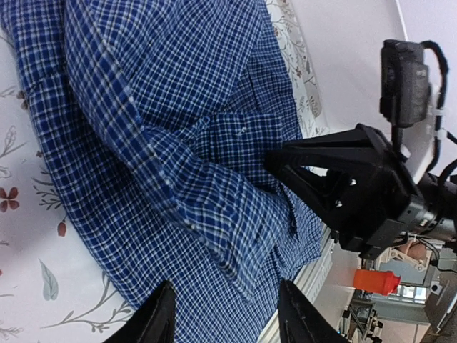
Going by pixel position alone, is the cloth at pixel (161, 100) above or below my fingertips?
Above.
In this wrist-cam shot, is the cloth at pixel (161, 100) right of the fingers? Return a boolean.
False
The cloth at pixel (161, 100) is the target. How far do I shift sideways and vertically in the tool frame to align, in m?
Left by 0.043 meters, then up by 0.062 meters.
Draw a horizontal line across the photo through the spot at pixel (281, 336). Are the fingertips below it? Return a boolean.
False.
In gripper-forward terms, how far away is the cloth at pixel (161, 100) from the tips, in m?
0.092 meters.
